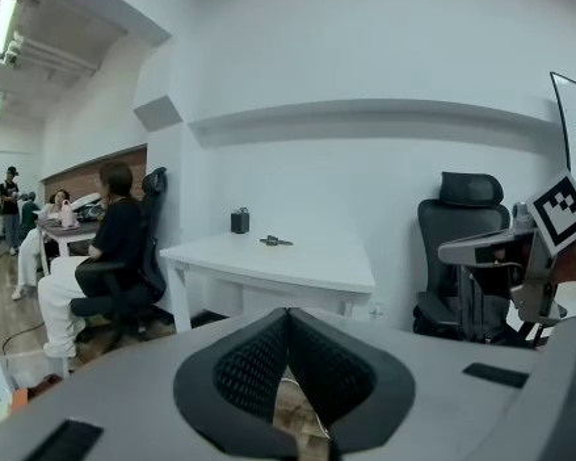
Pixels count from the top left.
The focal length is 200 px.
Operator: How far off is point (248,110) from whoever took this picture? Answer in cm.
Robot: 105.2 cm.
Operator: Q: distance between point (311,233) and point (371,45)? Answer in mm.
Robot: 1161 mm.
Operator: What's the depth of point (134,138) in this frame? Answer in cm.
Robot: 146.6 cm.
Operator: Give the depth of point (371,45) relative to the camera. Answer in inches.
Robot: 30.8 in.
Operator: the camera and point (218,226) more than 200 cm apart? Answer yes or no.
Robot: No.
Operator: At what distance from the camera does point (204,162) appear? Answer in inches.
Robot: 53.8 in.
